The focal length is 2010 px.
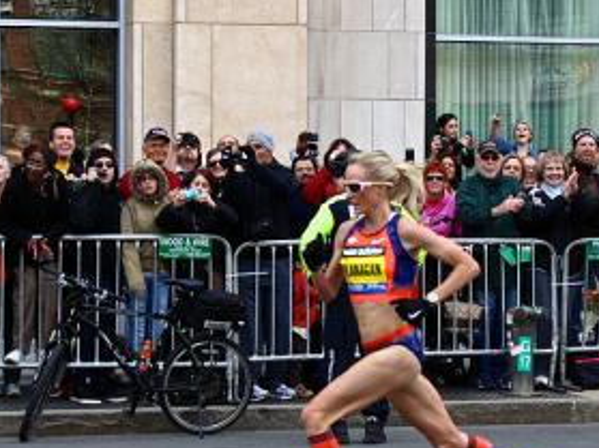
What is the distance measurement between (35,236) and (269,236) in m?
1.83

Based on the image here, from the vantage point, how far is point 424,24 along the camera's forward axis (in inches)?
804

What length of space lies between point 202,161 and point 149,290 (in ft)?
8.69

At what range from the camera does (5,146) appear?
63.7 feet

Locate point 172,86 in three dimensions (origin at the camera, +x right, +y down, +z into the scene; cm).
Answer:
(-122, -132, 1937)

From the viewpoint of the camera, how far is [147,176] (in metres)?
15.0

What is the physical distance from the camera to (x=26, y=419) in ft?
44.8

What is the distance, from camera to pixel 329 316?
13956 millimetres

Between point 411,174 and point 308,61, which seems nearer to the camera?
point 411,174

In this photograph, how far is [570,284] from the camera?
15.9 m

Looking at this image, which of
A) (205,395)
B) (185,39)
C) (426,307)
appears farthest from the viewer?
(185,39)

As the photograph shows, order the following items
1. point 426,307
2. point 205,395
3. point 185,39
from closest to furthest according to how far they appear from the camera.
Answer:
point 426,307
point 205,395
point 185,39

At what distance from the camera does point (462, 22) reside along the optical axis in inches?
829

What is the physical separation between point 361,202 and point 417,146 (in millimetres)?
10432

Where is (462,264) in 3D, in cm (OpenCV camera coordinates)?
(80, 20, 986)

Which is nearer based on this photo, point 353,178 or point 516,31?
point 353,178

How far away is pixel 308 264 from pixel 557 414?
15.8 feet

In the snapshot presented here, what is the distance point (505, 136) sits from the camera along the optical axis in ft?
69.8

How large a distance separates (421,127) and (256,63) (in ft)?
6.62

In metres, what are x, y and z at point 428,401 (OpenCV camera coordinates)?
(0.61, 0.85, 9.59)

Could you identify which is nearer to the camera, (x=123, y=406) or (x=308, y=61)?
(x=123, y=406)

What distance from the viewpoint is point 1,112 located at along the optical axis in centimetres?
1943

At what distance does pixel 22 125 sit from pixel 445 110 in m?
4.45
